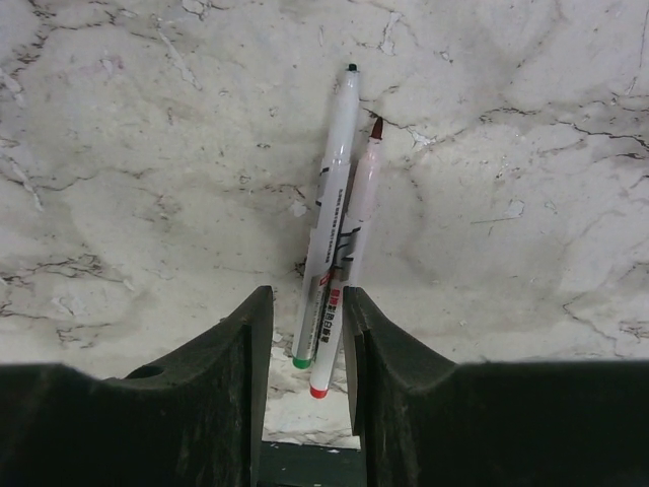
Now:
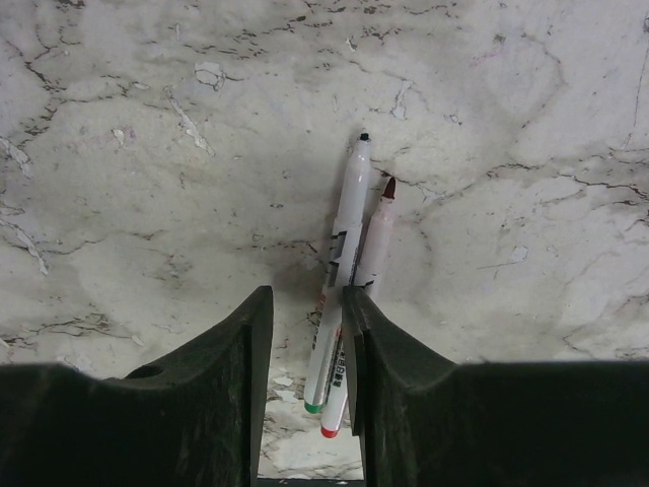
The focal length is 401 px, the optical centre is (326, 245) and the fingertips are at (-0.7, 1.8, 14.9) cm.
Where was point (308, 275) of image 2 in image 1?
[296, 222]
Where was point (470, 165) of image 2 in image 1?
[461, 108]
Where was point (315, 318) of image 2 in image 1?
[304, 268]
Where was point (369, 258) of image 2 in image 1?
[357, 204]
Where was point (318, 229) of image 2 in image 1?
[306, 173]
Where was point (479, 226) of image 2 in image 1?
[472, 176]
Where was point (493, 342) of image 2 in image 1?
[488, 306]
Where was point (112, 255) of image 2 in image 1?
[103, 193]
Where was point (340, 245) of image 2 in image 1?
[323, 181]
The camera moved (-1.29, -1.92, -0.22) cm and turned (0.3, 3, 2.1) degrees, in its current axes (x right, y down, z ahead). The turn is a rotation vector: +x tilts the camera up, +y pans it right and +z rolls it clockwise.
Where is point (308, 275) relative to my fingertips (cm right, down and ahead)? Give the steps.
Match in image 1: (296, 222)
Lens distortion: small
With the camera's turn undone = (296, 222) rotated by (-0.3, -3, -2.1) degrees = (274, 225)
Disparity in y = 225 - 275 = -50 px
Pixels from centre = 225 - 245 = -20 px
Depth = (focal length · move down - pixels from centre · move ahead) / disparity = (401 · (-1.92) - (-20) · (-0.22)) / (-50) = (-769.92 - 4.4) / (-50) = -774.32 / (-50) = 15.5 cm
Right of the camera = (x - centre x) · depth / focal length = (308 - 326) · 15.5 / 401 = -0.7 cm
Down from the camera = (y - centre y) · depth / focal length = (275 - 245) · 15.5 / 401 = 1.2 cm
From the fingertips = (right, down, depth) - fingertips = (-0.7, 1.2, 15.5) - (-0.7, 1.8, 14.9) = (0.0, -0.6, 0.6) cm
Is that point where the fingertips would close? maybe
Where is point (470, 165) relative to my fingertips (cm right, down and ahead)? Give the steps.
Match in image 1: (461, 108)
Lens distortion: small
With the camera's turn undone = (461, 108) rotated by (-0.3, -3, -2.1) degrees = (433, 108)
Disparity in y = 108 - 165 = -57 px
Pixels from centre = 108 - 245 = -137 px
Depth = (focal length · move down - pixels from centre · move ahead) / disparity = (401 · (-1.92) - (-137) · (-0.22)) / (-57) = (-769.92 - 30.14) / (-57) = -800.06 / (-57) = 14.0 cm
Right of the camera = (x - centre x) · depth / focal length = (470 - 326) · 14.0 / 401 = 5.0 cm
Down from the camera = (y - centre y) · depth / focal length = (165 - 245) · 14.0 / 401 = -2.8 cm
From the fingertips = (right, down, depth) - fingertips = (5.0, -2.8, 14.0) - (-0.7, 1.8, 14.9) = (5.7, -4.6, -0.9) cm
Is that point where the fingertips would close? no
